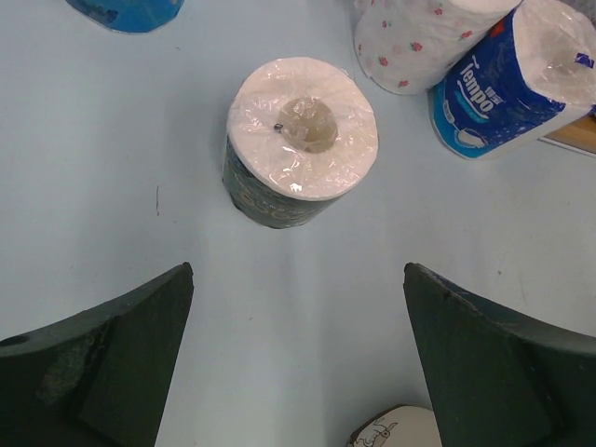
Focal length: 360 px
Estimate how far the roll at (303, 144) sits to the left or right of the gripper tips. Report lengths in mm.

3 mm right

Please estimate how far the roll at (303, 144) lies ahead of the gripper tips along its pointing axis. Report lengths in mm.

105 mm

